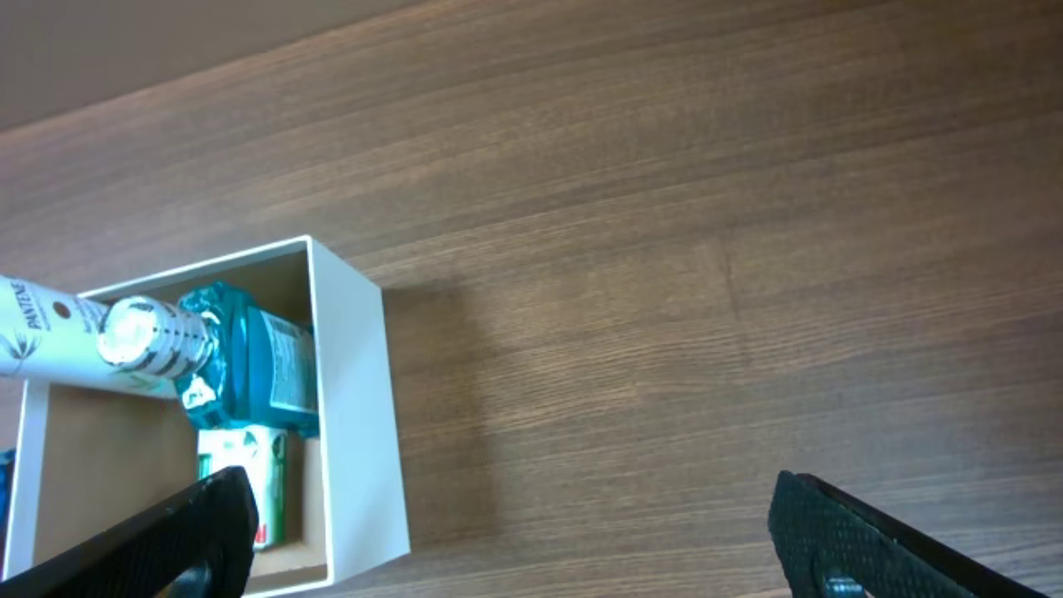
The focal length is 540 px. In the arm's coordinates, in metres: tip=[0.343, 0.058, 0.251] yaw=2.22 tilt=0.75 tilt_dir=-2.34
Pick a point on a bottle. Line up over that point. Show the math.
Bottle: pixel (230, 351)
Where the gripper would land: (586, 477)
Error right in the image ≈ -0.167 m
Error up in the image ≈ 0.058 m
Image right, in the arm's axes = (cos(yaw), sin(yaw)) = (cos(2.22), sin(2.22)) = (-0.605, 0.797)
Image up, in the arm's axes = (-sin(yaw), cos(yaw)) = (-0.797, -0.605)
Move = error right × image right + error up × image up = -0.167 × (-0.605, 0.797) + 0.058 × (-0.797, -0.605) = (0.055, -0.168) m
Target = tip + move = (0.343, 0.058) + (0.055, -0.168) = (0.398, -0.110) m
Distance to move = √(0.055² + (-0.168)²) = 0.177 m
Already lined up (within 0.02 m)? 0.177 ≥ 0.02, so no
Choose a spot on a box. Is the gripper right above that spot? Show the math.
Box: pixel (105, 441)
Where the gripper would land: (586, 477)
Error right in the image ≈ -0.313 m
Error up in the image ≈ 0.018 m
Image right, in the arm's axes = (cos(yaw), sin(yaw)) = (cos(2.22), sin(2.22)) = (-0.605, 0.797)
Image up, in the arm's axes = (-sin(yaw), cos(yaw)) = (-0.797, -0.605)
Move = error right × image right + error up × image up = -0.313 × (-0.605, 0.797) + 0.018 × (-0.797, -0.605) = (0.175, -0.260) m
Target = tip + move = (0.343, 0.058) + (0.175, -0.260) = (0.518, -0.202) m
Distance to move = √(0.175² + (-0.260)²) = 0.313 m
Lined up (within 0.02 m)? 0.313 ≥ 0.02, so no
